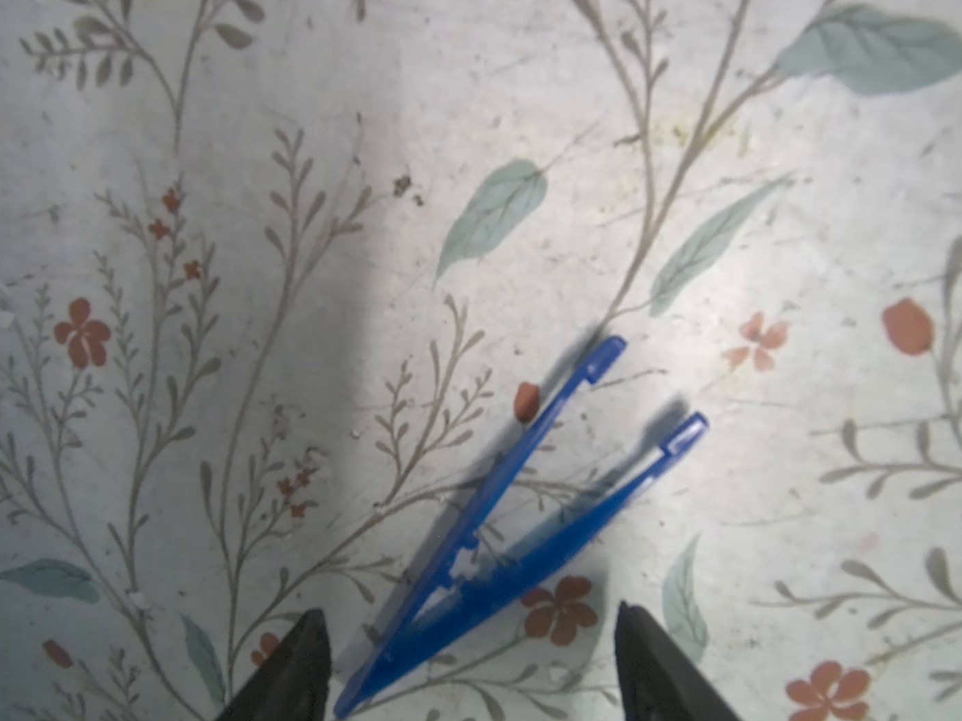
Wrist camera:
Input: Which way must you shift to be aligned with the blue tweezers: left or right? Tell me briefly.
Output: The answer is left.
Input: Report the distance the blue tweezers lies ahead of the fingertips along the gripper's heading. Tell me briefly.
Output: Approximately 1.0 centimetres.
